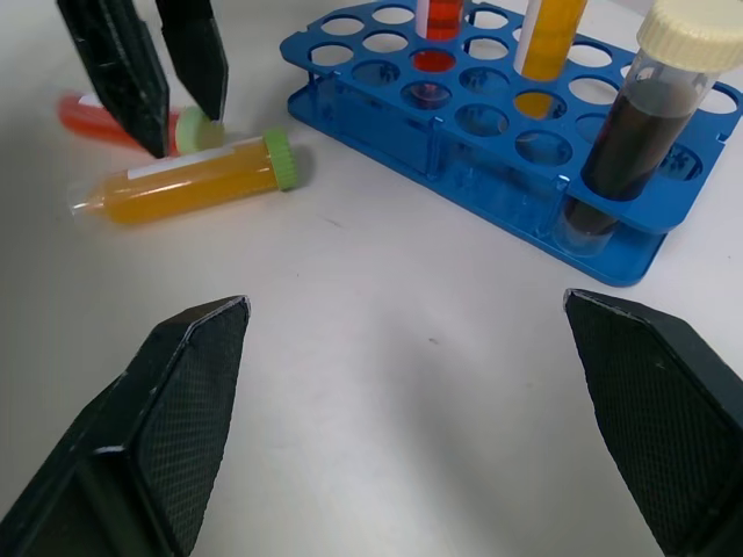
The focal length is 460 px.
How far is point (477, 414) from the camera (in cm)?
19.1
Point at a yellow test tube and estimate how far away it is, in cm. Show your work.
Pixel: (184, 185)
Endpoints: (75, 214), (291, 156)
Size in the image = sqrt((291 - 75)^2 + (214 - 156)^2) = 224 px
Real size: about 12.5 cm
Depth = focal length * real size / size in the image = 460 * 12.5 / 224 = 25.7 cm
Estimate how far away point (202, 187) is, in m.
0.25
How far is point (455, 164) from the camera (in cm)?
26.9
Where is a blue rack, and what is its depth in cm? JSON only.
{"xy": [449, 128], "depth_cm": 23.6}
